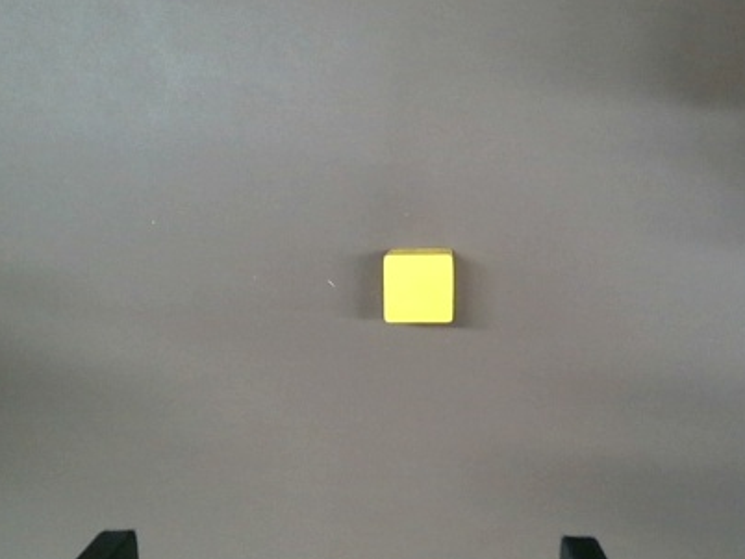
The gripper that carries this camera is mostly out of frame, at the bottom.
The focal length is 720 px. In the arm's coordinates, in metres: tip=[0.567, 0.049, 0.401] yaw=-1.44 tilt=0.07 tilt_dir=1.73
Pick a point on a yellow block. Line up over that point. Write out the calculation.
Yellow block: at (421, 291)
Going straight down, the gripper lands at: (417, 317)
Error right in the picture: about 0.003 m
Error up in the picture: about 0.019 m
Picture right, in the arm's axes = (cos(yaw), sin(yaw)) = (cos(-1.44), sin(-1.44)) = (0.130, -0.991)
Picture up, in the arm's axes = (-sin(yaw), cos(yaw)) = (0.991, 0.130)
Move = error right * picture right + error up * picture up = 0.003 * (0.130, -0.991) + 0.019 * (0.991, 0.130) = (0.019, -0.001) m
New position = tip + move = (0.567, 0.049) + (0.019, -0.001) = (0.586, 0.048) m
Distance to move = sqrt(0.019^2 + (-0.001)^2) = 0.019 m
Lined up to begin with (within 0.02 m)? 0.019 < 0.02, so yes
